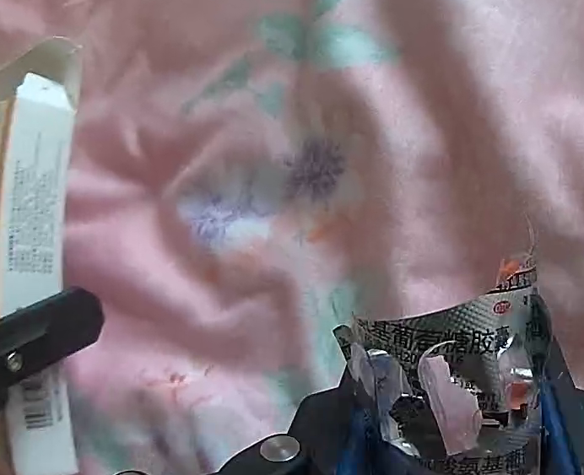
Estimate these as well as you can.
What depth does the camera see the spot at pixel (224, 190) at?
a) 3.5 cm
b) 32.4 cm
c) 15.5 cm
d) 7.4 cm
c)
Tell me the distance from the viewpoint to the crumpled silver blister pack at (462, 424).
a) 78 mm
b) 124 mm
a)
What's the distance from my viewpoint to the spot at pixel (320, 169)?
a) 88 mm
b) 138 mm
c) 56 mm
b)
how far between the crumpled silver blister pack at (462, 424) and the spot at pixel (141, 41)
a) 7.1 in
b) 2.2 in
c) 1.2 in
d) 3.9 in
a)
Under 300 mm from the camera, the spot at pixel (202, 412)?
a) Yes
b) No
a)
